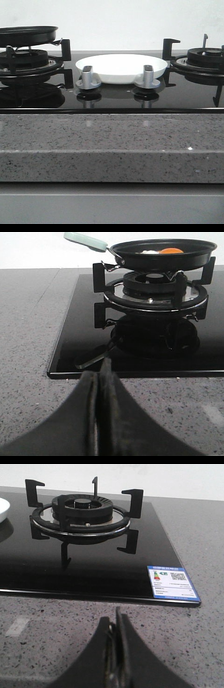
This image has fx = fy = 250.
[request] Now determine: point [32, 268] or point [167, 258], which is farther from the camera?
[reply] It would be point [32, 268].
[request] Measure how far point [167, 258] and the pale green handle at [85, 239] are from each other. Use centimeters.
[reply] Roughly 11.4 cm in a straight line.
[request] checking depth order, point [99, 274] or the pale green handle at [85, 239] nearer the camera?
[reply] It's the pale green handle at [85, 239].
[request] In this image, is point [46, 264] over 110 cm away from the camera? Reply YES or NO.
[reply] NO
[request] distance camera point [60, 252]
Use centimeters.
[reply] The camera is 67.2 cm from point [60, 252].
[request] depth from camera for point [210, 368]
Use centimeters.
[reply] Depth: 25.7 cm.
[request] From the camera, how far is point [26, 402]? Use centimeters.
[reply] Estimated at 21.6 cm.
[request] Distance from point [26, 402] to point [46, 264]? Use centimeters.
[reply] That's roughly 55.3 cm.
